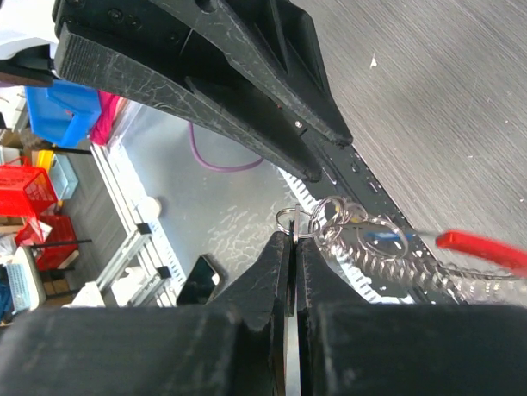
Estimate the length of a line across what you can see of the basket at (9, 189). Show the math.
Actual span ≈ 36.7 cm
Edge pixels: (12, 166), (12, 216)
Apparent span = 216 - 166 = 50 px
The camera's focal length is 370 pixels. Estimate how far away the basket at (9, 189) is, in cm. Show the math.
Distance from the camera = focal length * actual span / apparent span = 370 * 36.7 / 50 = 271.6 cm
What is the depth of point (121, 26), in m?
0.153
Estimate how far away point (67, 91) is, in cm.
83.6
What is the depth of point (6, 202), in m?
2.621
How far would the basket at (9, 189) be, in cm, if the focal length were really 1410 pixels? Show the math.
Distance from the camera = focal length * actual span / apparent span = 1410 * 36.7 / 50 = 1034.9 cm
